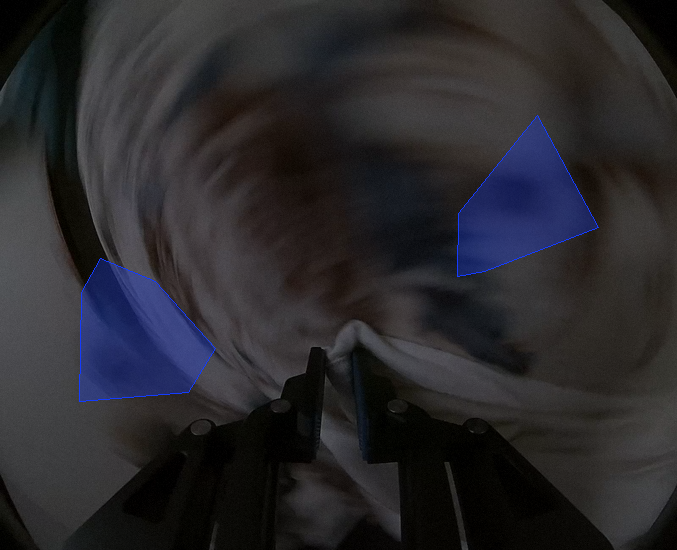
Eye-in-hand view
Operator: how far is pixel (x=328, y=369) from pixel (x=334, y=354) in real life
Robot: ~0.9 cm
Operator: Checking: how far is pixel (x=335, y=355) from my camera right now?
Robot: ~10.5 cm
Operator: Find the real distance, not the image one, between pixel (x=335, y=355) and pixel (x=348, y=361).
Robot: ~0.6 cm
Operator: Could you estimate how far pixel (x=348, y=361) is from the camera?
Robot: ~10.2 cm
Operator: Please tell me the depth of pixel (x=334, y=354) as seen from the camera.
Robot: ~10.5 cm
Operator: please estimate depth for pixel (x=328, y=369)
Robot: ~10.9 cm
